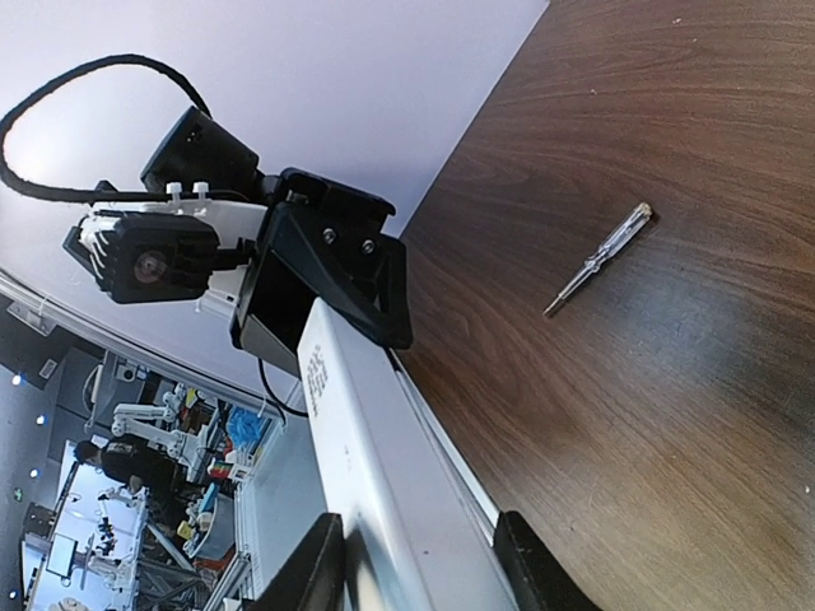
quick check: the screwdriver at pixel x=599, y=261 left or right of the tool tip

right

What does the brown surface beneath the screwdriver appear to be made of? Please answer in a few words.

Wood or wood-effect laminate.

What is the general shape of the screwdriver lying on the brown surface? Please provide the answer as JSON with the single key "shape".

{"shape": "long and thin"}

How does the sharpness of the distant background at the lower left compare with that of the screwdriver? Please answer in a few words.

The background is less sharp.

